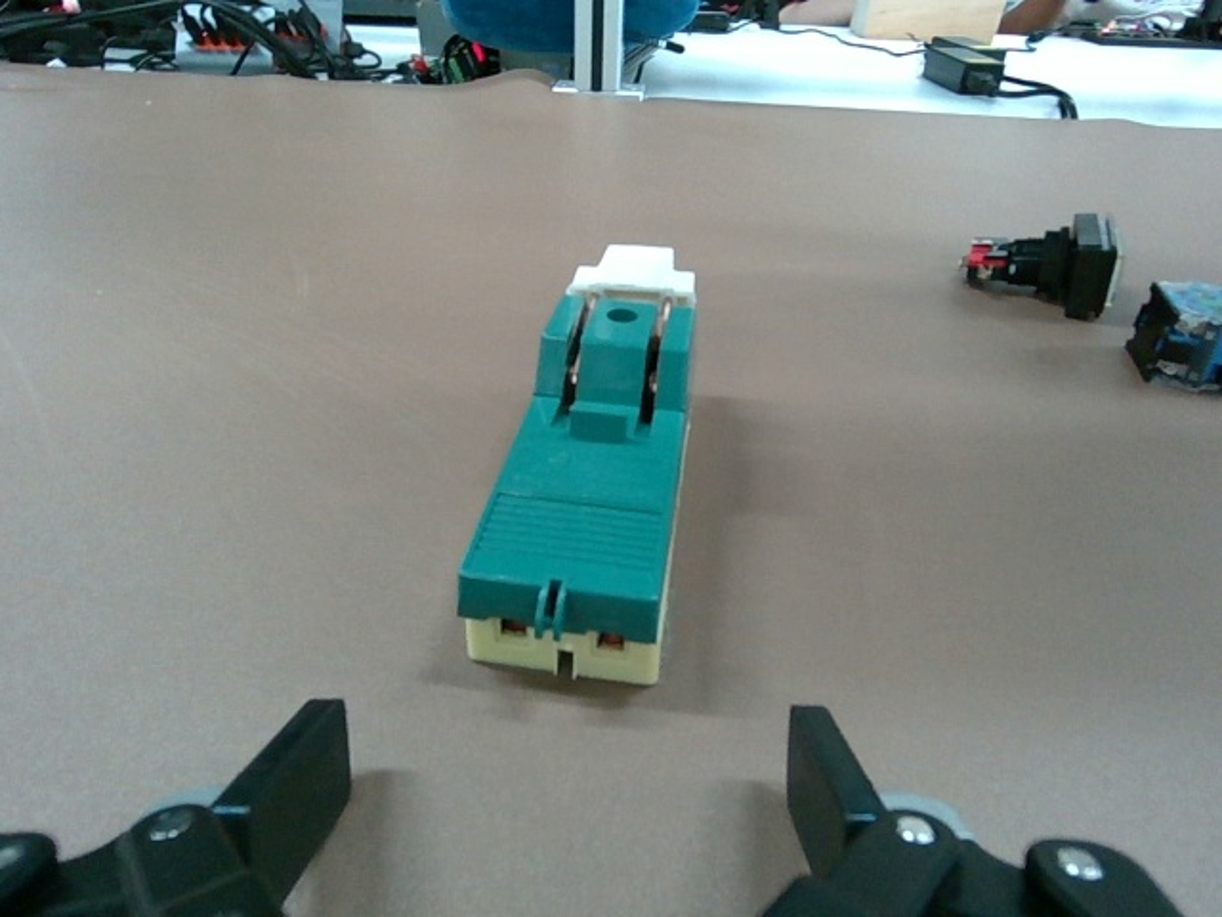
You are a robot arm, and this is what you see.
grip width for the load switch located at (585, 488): 4.3 centimeters.
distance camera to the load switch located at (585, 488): 17.8 centimeters.
